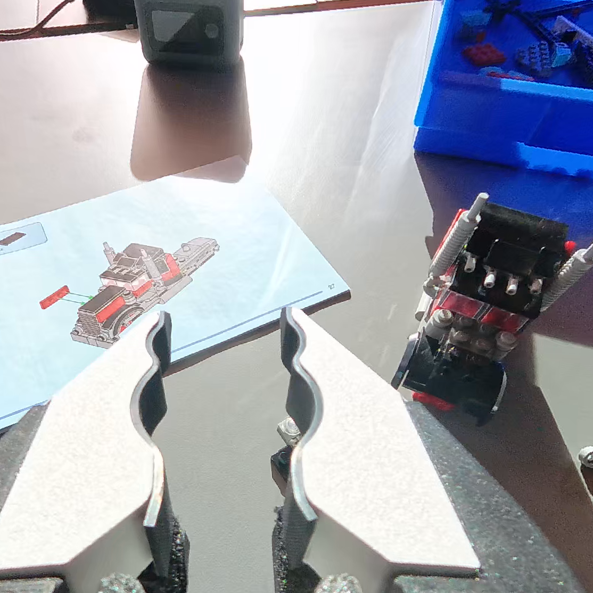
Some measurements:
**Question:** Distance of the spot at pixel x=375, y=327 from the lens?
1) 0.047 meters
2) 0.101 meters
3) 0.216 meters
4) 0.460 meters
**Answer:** 3

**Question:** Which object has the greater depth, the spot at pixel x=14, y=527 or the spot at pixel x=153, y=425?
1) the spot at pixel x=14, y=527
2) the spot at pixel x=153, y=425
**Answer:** 2

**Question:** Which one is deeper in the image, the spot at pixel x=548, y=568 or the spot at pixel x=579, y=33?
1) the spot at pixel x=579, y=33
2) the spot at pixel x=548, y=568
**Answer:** 1

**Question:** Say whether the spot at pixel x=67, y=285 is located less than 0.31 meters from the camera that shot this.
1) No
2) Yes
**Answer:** 2

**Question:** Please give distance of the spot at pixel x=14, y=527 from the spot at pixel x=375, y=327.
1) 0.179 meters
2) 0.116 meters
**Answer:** 1

